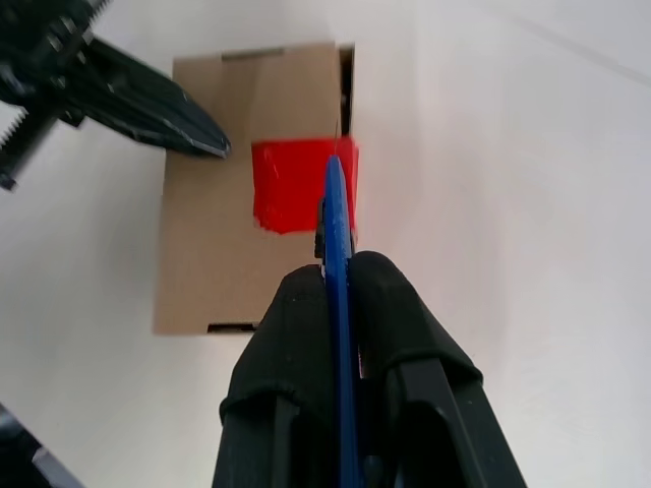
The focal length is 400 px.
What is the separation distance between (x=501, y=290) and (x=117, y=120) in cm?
23.0

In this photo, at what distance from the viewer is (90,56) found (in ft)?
0.544

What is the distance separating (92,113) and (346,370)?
0.547 feet

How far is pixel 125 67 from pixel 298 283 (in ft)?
0.484

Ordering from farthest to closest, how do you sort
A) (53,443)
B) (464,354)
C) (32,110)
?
(53,443)
(32,110)
(464,354)

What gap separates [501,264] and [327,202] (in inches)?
7.30

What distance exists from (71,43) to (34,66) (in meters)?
0.018

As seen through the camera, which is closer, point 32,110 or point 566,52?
point 32,110

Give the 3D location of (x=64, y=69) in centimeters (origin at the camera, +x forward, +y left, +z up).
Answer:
(16.2, 10.4, 7.2)

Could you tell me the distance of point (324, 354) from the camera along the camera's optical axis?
6.1 centimetres

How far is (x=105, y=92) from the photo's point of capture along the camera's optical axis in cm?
16.6

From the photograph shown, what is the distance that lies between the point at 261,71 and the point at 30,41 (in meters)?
0.098

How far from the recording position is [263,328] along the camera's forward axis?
0.218 feet

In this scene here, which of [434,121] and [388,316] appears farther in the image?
[434,121]

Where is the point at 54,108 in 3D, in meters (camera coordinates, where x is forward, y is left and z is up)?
(0.171, 0.114, 0.059)

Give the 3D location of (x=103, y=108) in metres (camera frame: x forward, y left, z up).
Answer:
(0.170, 0.092, 0.059)

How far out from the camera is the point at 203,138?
0.182 m

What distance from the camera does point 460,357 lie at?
0.061 meters

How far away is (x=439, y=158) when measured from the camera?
271mm

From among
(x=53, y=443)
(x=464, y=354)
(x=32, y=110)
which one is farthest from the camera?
(x=53, y=443)

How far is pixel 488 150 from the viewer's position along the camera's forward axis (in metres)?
0.268

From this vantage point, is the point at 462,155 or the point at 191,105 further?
the point at 462,155

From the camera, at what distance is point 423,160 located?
0.272m
